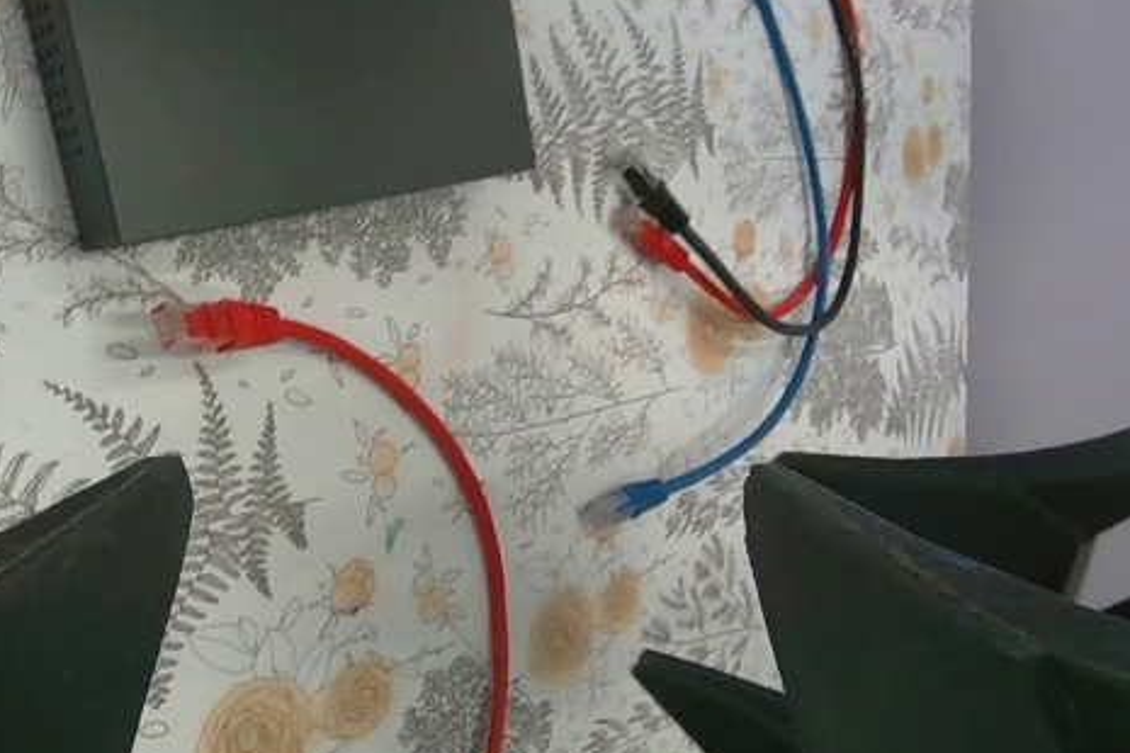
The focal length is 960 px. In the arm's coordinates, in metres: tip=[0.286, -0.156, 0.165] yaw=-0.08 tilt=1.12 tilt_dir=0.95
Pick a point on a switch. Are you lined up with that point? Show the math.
Switch: at (285, 20)
Going straight down, the gripper lands at: (65, 437)
Gap right in the picture ~ 0.047 m
Gap up in the picture ~ 0.115 m
Picture right, in the arm's axes = (cos(yaw), sin(yaw)) = (cos(-0.08), sin(-0.08)) = (0.997, -0.080)
Picture up, in the arm's axes = (-sin(yaw), cos(yaw)) = (0.080, 0.997)
Move = gap right * picture right + gap up * picture up = 0.047 * (0.997, -0.080) + 0.115 * (0.080, 0.997) = (0.056, 0.111) m
New position = tip + move = (0.286, -0.156) + (0.056, 0.111) = (0.342, -0.045) m
Length of the move = sqrt(0.056**2 + 0.111**2) = 0.124 m
Lined up (within 0.02 m)? 0.124 >= 0.02, so no
